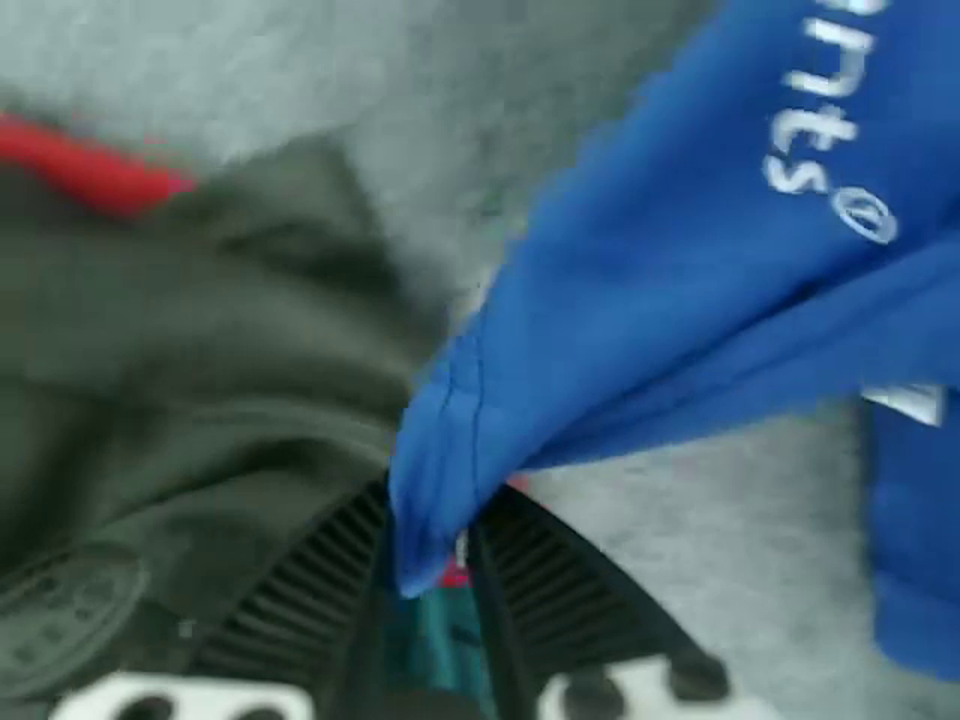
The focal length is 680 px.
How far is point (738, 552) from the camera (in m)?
0.199
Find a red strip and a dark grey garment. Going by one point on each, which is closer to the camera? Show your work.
Red strip: pixel (92, 170), depth: about 16.9 cm
Dark grey garment: pixel (179, 375), depth: about 14.3 cm
Comparison: 14.3 < 16.9
Answer: dark grey garment
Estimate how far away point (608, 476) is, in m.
0.194
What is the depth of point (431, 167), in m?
0.173
